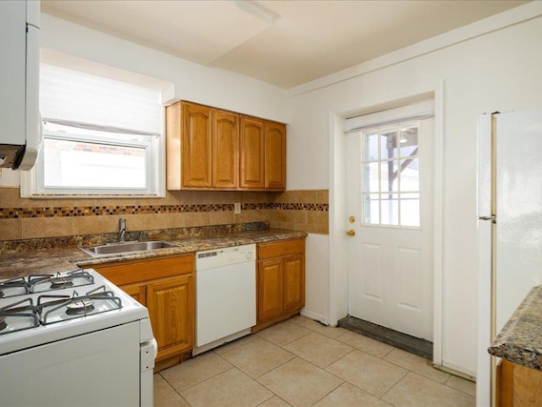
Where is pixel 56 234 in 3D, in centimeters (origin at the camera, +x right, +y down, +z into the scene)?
(-162, 24, 239)

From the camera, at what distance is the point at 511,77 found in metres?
2.08

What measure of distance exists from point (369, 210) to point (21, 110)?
110 inches

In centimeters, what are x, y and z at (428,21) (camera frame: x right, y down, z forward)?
(110, -128, 221)

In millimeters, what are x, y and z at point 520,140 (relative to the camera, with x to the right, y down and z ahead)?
(1093, -275, 1373)

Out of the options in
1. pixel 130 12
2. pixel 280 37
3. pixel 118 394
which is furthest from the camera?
pixel 280 37

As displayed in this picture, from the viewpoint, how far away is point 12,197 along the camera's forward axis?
7.31 ft

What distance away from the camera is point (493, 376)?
4.92ft

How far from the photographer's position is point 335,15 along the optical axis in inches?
84.2

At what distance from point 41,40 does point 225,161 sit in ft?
5.25

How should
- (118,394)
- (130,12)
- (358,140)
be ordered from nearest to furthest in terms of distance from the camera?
(118,394) → (130,12) → (358,140)

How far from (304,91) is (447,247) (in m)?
2.11

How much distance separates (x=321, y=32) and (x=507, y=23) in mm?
1221

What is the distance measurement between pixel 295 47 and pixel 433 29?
1034mm

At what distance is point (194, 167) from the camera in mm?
2847

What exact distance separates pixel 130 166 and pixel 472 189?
279 cm

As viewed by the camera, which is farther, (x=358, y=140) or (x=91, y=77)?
(x=358, y=140)

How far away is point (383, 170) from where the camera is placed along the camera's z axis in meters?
3.00

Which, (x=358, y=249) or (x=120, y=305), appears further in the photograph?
(x=358, y=249)

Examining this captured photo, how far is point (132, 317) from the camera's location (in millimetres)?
1126

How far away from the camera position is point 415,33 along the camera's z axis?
7.80 ft

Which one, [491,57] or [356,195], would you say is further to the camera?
[356,195]

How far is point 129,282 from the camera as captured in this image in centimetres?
213
